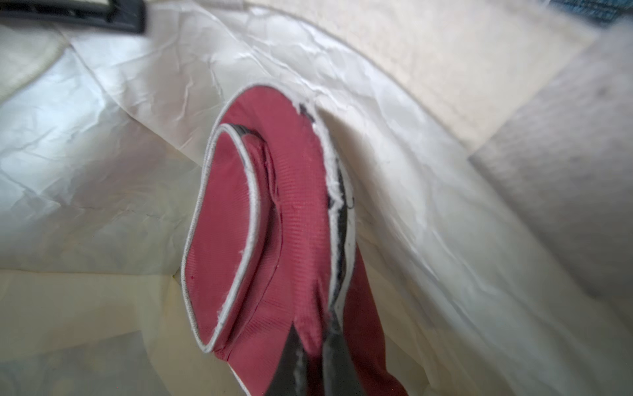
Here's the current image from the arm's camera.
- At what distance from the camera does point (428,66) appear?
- 0.065 m
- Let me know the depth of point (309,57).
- 0.095 m
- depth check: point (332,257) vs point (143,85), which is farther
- point (143,85)
